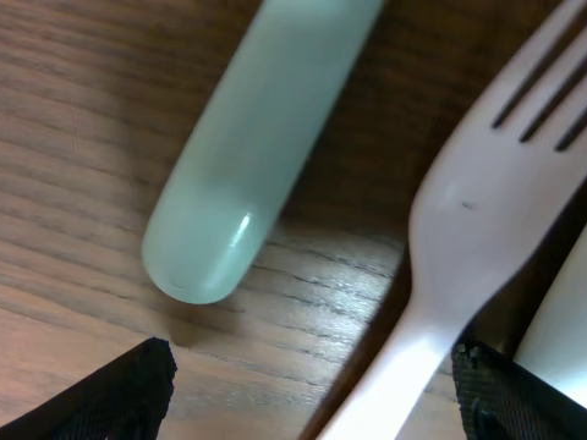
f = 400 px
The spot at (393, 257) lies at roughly 3 inches from the camera.
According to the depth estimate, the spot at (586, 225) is 3 inches from the camera.
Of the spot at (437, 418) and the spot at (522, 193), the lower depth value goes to the spot at (522, 193).
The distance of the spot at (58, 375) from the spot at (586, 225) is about 6 inches.
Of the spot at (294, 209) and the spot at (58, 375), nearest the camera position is the spot at (294, 209).
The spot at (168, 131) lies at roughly 3 inches from the camera.
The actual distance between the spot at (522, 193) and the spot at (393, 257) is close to 1 inch.
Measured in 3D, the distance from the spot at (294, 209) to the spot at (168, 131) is 1 inch.
